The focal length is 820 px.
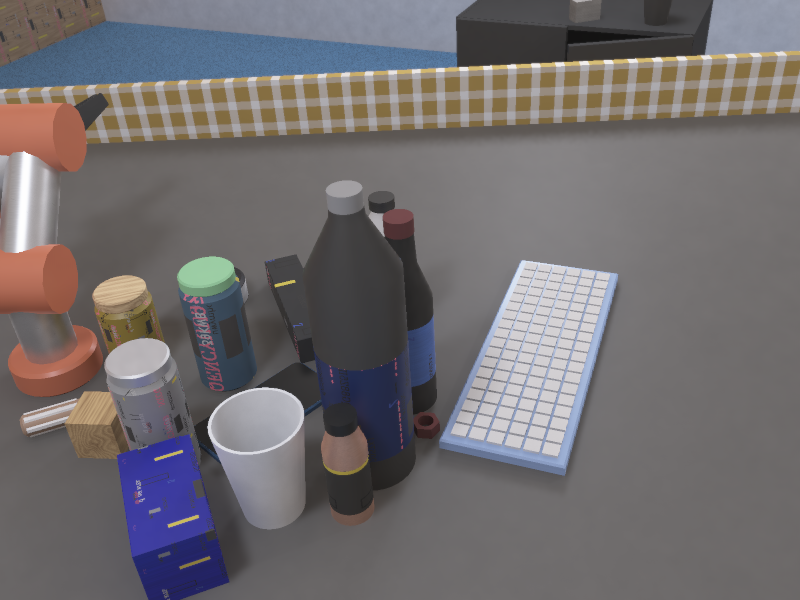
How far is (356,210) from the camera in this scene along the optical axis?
2.192 feet

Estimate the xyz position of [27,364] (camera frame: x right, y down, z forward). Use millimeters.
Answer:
(-433, 75, 954)

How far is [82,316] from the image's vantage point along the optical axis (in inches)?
42.90

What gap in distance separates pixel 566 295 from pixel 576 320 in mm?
52

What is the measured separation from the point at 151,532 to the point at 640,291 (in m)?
0.671

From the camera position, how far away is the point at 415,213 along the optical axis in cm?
126.5

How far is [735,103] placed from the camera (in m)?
1.482

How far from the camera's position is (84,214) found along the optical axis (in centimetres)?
132.6

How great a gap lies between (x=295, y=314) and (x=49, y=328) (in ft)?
0.918

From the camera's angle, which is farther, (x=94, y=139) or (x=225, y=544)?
(x=94, y=139)

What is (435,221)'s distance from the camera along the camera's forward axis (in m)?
1.241

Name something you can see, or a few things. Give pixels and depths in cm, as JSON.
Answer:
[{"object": "jar", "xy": [125, 311], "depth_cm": 92.2}]

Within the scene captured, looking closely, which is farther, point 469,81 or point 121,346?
point 469,81

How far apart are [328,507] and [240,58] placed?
3.650 m

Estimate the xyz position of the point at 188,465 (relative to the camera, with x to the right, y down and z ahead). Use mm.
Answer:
(-194, 152, 754)

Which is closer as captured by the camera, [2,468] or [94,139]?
[2,468]

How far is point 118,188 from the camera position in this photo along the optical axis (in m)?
1.396

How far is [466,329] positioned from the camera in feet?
3.338
